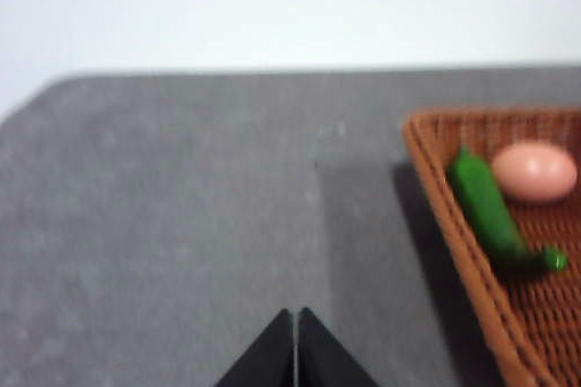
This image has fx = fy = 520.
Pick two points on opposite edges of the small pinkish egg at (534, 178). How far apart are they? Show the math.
Actual size ≈ 4.9 cm
Edges: (534, 140), (534, 203)
Size in pixels = 203 − 140 = 63 px
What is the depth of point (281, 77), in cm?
69.8
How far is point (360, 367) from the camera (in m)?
0.093
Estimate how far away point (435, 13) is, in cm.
67.9
